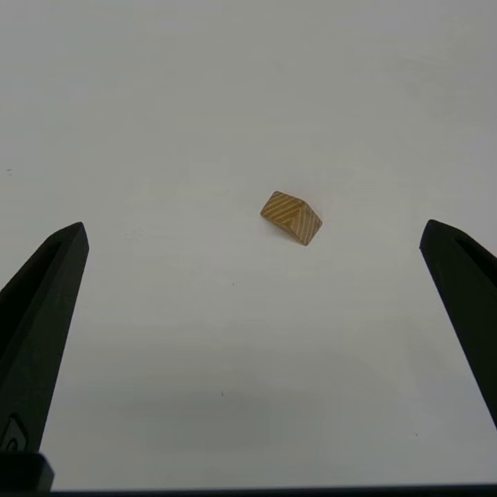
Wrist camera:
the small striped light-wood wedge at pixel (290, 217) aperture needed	2.9 centimetres.
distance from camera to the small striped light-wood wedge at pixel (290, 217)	36.5 centimetres.
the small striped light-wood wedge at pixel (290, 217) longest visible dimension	4.8 centimetres.
